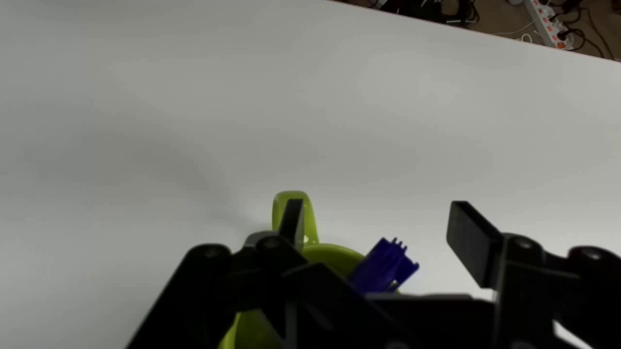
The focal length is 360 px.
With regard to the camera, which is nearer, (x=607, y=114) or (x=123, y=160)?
(x=123, y=160)

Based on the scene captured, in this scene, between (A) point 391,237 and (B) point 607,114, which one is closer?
(A) point 391,237

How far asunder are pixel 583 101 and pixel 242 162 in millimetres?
331

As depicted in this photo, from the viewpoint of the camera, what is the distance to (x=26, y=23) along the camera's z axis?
0.269 meters

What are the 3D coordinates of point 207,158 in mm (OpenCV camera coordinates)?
(-77, -13, 262)

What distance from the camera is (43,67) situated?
0.261 meters

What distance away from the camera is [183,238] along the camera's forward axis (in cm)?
24.1

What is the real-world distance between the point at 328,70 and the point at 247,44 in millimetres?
71

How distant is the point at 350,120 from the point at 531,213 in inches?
6.64

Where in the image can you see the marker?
(380, 266)

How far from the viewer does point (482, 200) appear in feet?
0.958

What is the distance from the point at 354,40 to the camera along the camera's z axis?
320 millimetres

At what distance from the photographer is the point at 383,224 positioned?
270mm

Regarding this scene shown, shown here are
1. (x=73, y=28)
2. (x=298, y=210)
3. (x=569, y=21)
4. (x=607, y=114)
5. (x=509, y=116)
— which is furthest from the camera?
(x=569, y=21)

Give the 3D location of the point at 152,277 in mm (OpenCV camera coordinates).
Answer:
(-104, 66, 230)

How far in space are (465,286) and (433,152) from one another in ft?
0.353

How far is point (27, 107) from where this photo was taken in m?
0.250

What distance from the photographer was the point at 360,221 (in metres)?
0.268
